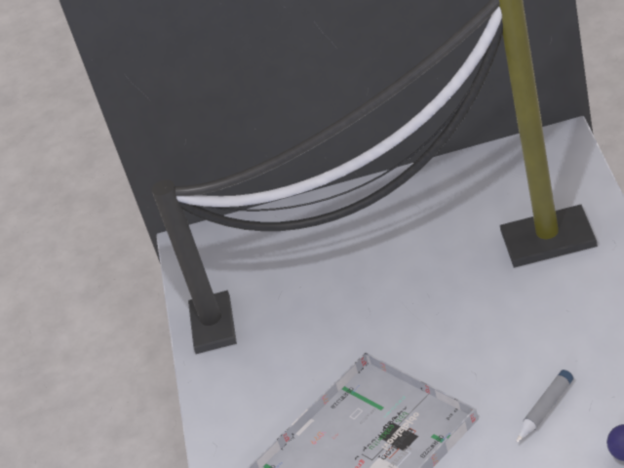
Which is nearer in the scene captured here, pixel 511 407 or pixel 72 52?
pixel 511 407

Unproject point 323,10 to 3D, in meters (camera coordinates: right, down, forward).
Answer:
(0.015, -0.296, 2.131)

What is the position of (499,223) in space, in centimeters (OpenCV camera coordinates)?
(25.5, -1.4, 218.6)

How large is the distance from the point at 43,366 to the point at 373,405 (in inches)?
63.89

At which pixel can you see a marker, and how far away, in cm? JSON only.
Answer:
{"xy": [545, 403], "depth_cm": 191.1}

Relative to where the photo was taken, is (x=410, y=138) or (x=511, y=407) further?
(x=410, y=138)

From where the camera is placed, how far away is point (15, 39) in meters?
4.472

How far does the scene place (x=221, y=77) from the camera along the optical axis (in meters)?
2.173

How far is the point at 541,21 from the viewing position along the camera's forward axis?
2200 mm

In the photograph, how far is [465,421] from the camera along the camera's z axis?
191.8 cm

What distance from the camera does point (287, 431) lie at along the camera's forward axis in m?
1.966

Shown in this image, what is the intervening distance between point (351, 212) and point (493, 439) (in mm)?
350

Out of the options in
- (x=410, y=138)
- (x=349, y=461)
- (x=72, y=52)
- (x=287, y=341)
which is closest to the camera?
(x=349, y=461)

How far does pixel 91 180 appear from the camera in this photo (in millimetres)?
3919

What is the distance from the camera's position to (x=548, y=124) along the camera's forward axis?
7.596ft

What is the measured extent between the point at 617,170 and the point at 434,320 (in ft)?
5.140

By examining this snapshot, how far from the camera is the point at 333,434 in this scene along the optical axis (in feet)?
6.453

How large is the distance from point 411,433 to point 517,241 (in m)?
0.335
